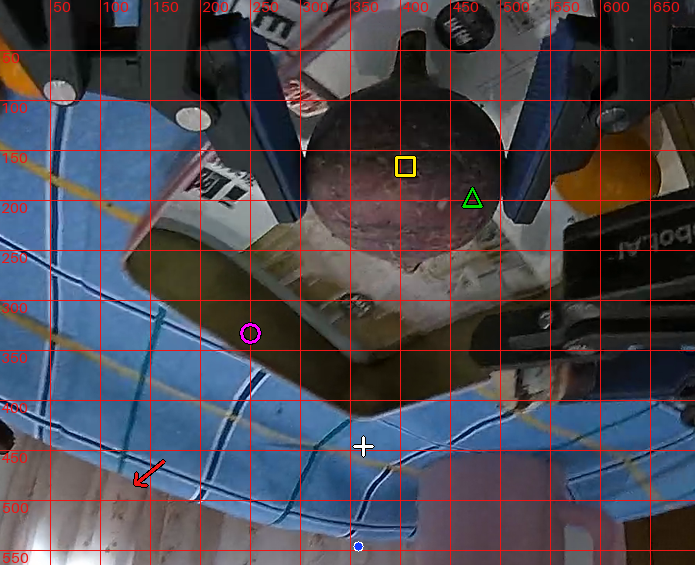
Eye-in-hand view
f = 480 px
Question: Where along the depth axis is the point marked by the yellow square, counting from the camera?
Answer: 99 mm

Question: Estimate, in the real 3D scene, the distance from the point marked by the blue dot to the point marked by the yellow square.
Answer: 1061 mm

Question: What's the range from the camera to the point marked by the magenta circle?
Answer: 219 mm

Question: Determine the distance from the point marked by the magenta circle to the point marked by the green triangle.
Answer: 143 mm

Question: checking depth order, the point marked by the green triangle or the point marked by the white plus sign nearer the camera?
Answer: the point marked by the green triangle

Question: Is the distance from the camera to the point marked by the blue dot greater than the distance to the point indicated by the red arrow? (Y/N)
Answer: N

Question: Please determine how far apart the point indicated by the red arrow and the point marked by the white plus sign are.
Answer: 1417 mm

